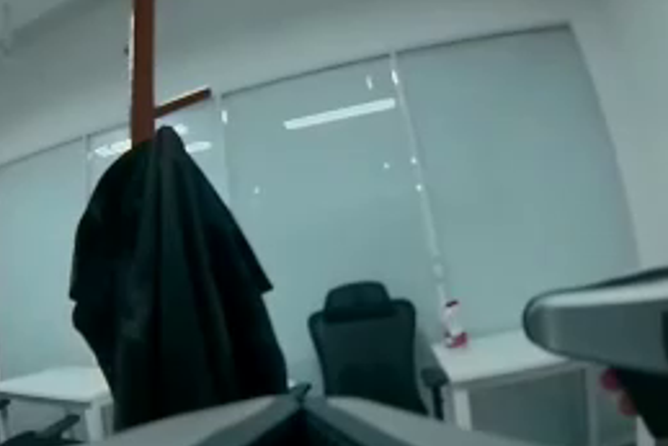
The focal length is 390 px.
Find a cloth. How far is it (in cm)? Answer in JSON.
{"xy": [168, 287], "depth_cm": 32.3}
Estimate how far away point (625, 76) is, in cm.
190.5
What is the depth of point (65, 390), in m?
1.863
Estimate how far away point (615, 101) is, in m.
1.903
